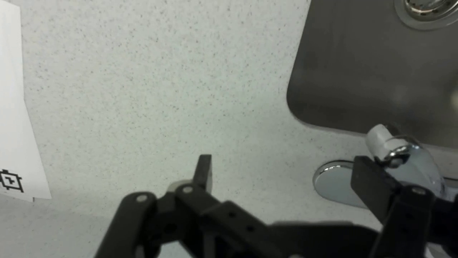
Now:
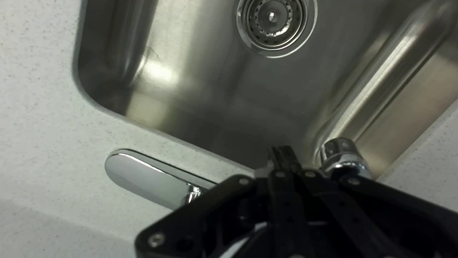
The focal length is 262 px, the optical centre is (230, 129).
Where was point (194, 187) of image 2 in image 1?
hidden
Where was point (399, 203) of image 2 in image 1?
on the gripper
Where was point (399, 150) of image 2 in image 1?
out of view
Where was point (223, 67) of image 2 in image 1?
[378, 55]
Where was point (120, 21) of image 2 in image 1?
hidden
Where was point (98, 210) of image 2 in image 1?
hidden
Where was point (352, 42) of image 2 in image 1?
out of view
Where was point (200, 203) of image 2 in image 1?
on the gripper
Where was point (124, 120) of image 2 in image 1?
[336, 132]
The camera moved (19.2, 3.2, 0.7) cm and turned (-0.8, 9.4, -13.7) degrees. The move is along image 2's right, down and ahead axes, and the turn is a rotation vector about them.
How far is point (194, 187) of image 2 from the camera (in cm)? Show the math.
In image 1: hidden, so can't triangulate
Depth ≈ 33.8 cm
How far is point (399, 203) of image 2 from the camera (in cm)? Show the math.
In image 1: it moves with the camera, so can't triangulate
Depth ≈ 10.4 cm
